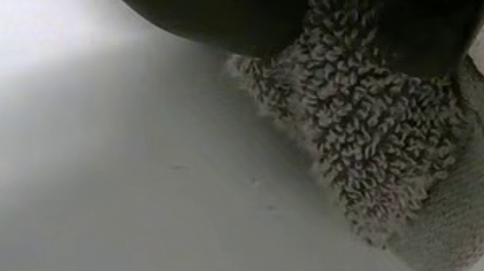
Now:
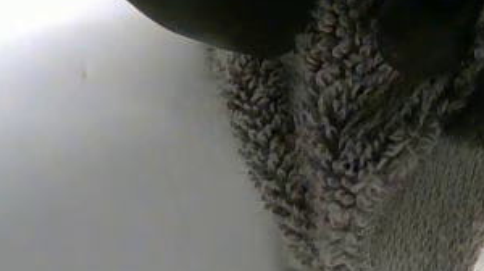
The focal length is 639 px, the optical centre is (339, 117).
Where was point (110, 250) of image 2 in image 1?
out of view
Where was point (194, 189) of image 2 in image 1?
[124, 192]
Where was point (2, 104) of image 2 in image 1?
out of view
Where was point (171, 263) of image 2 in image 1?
out of view
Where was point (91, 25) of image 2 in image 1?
out of view
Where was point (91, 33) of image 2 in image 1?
out of view
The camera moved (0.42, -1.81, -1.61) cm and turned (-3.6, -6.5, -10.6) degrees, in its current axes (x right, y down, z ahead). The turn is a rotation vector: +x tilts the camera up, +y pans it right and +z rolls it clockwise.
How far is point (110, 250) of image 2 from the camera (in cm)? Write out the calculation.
Match in image 1: out of view, so can't triangulate
Depth by eye ≈ 14.6 cm
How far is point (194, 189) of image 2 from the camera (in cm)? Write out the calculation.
Match in image 1: (124, 192)
Lens distortion: small
Corrected for the turn = (124, 192) rotated by (3.6, 6.5, 10.6) degrees = (196, 117)
Shift in y = 117 - 189 = -72 px
Pixels from centre = 117 - 117 = 0 px
Depth = (focal length × move down - pixels from centre × move ahead) / shift = (639 × (-1.81) - 0 × (-1.61)) / (-72) = (-1156.59 - 0) / (-72) = -1156.59 / (-72) = 16.1 cm
